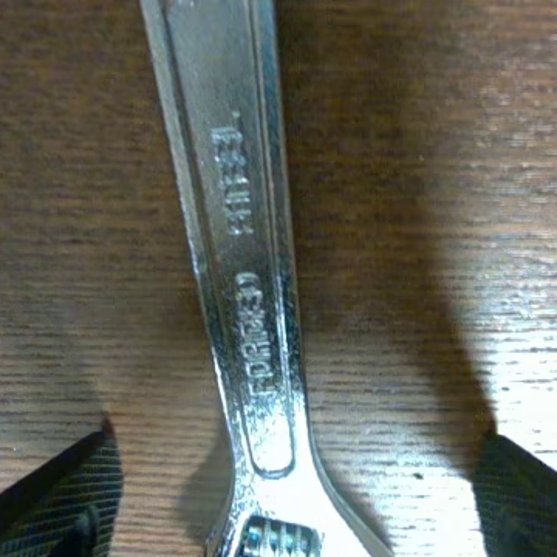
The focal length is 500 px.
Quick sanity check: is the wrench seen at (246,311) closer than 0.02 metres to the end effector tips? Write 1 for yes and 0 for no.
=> 0
